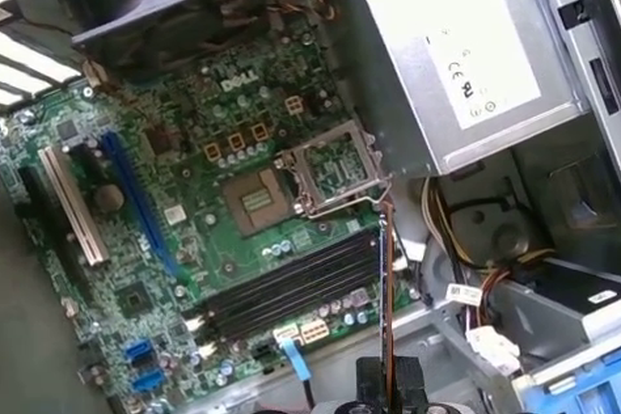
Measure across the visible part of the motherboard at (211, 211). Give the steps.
Actual span ≈ 24.8 cm
Endpoints: (52, 279), (370, 144)
Apparent span = √((370 − 52)² + (279 − 144)²) = 345 px
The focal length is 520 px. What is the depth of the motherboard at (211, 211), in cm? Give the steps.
Depth = focal length × actual span / apparent span = 520 × 24.8 / 345 = 37.4 cm
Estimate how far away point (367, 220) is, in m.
0.387
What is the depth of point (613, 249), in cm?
28.6
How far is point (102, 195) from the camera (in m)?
0.363
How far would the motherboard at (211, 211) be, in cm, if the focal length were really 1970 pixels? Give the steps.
Depth = focal length × actual span / apparent span = 1970 × 24.8 / 345 = 141.6 cm
